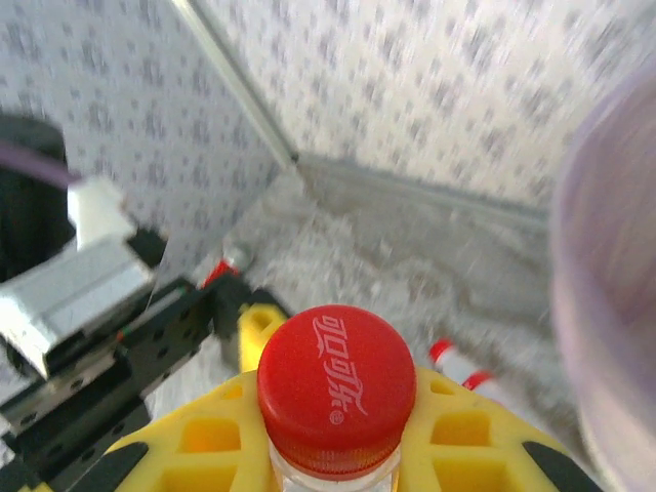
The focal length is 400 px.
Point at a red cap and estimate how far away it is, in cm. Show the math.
Position in the image: (335, 371)
Edges: (258, 392), (415, 392)
Span in pixels = 415 - 258 = 157 px
Actual span ≈ 2.8 cm
Depth = focal length * actual span / span in pixels = 400 * 2.8 / 157 = 7.1 cm
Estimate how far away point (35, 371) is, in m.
0.185
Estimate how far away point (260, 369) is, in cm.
7.5
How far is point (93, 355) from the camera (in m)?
0.174
